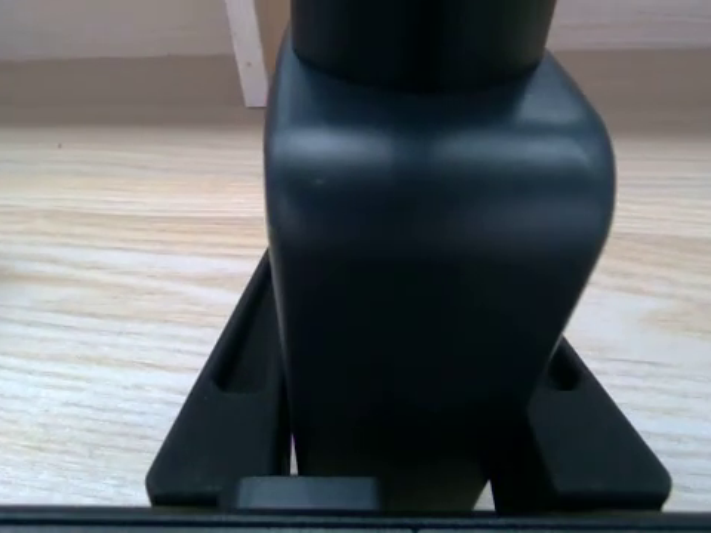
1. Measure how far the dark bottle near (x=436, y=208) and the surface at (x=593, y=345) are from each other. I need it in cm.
Straight line: 15.3 cm.
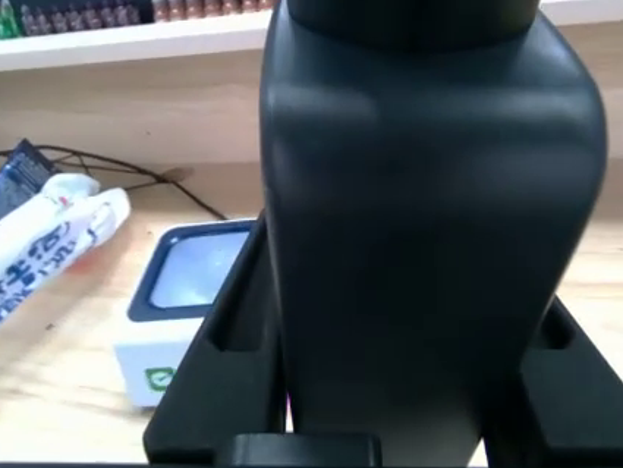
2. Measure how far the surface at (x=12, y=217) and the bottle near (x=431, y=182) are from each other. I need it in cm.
Straight line: 42.2 cm.
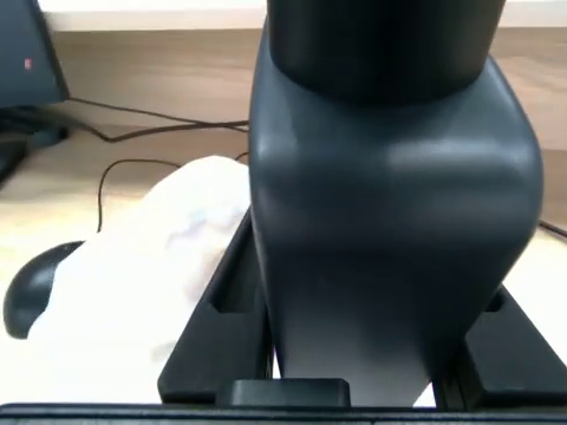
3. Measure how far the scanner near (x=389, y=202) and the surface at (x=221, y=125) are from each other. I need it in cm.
Straight line: 48.9 cm.
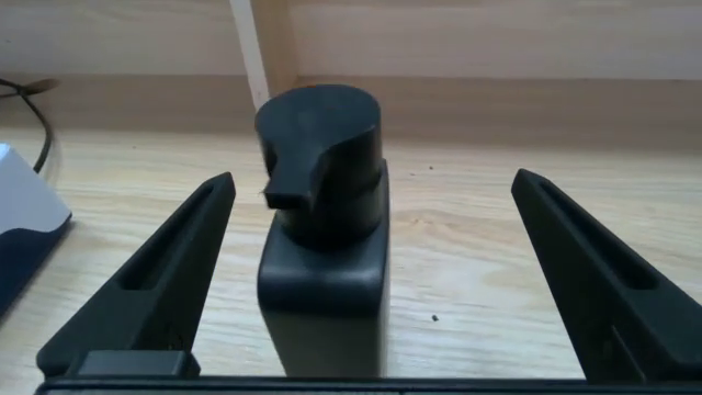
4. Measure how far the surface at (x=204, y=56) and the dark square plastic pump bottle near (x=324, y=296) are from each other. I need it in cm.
Straight line: 43.2 cm.
